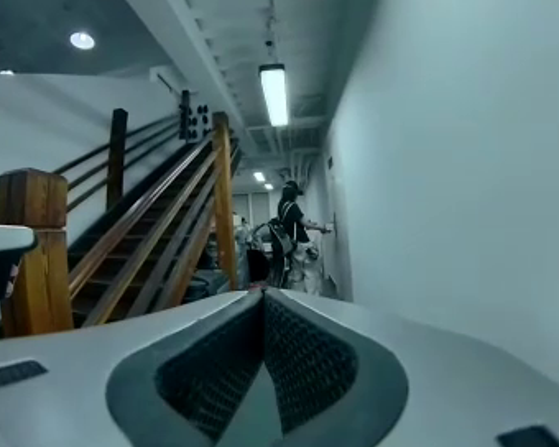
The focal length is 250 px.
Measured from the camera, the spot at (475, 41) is 45 cm away.
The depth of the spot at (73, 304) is 138 cm.
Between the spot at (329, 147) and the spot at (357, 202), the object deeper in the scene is the spot at (329, 147).
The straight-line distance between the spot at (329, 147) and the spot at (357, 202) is 121 cm.
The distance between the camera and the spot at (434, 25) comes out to 58 cm.
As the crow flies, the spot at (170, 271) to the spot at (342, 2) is 228 cm.
